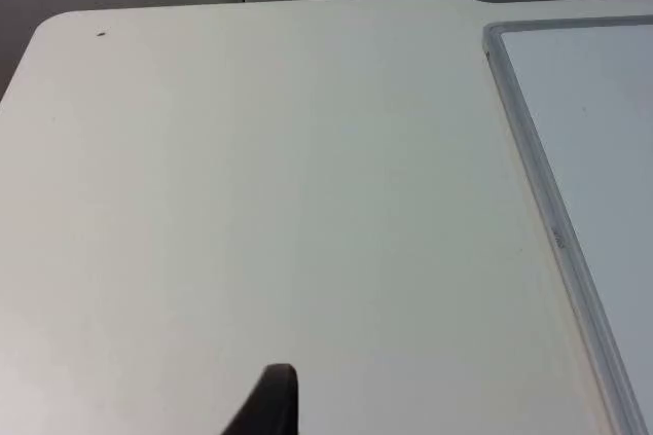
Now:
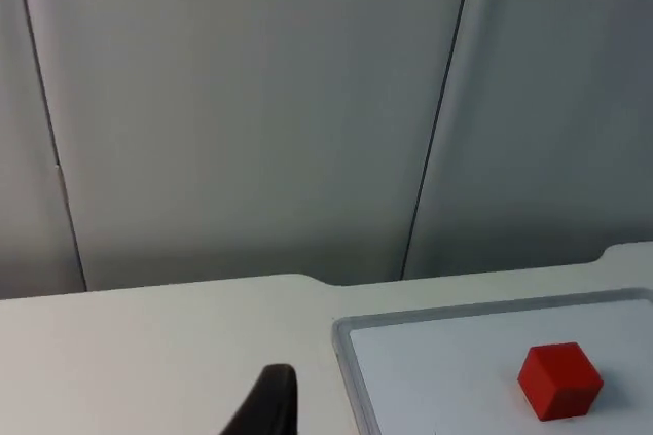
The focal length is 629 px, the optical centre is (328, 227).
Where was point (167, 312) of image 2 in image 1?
[324, 17]
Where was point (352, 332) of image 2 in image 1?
[505, 34]
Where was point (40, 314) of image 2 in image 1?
[212, 15]
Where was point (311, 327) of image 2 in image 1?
[463, 31]
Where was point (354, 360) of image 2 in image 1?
[506, 56]
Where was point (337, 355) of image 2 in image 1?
[490, 52]
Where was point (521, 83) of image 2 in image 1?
out of view
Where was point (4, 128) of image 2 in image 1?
out of view
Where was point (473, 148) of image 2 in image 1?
out of view
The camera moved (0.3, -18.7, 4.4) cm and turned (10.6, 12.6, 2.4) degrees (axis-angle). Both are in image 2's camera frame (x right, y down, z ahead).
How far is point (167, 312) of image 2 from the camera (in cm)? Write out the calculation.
In image 1: (324, 17)
Lens distortion: small
Without the rotation = (324, 17) rotated by (-10.6, -12.6, -2.4) degrees = (180, 140)
Parallax in y = 140 - 312 = -172 px
Pixels from centre = 140 - 227 = -87 px
Depth = (focal length * move down - pixels from centre * move ahead) / parallax = (629 * (-18.7) - (-87) * 4.4) / (-172) = (-11762.3 - (-382.8)) / (-172) = -11379.5 / (-172) = 66.2 cm
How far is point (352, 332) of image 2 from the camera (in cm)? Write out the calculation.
In image 1: (505, 34)
Lens distortion: small
Without the rotation = (505, 34) rotated by (-10.6, -12.6, -2.4) degrees = (353, 157)
Parallax in y = 157 - 332 = -175 px
Pixels from centre = 157 - 227 = -70 px
Depth = (focal length * move down - pixels from centre * move ahead) / parallax = (629 * (-18.7) - (-70) * 4.4) / (-175) = (-11762.3 - (-308)) / (-175) = -11454.3 / (-175) = 65.5 cm
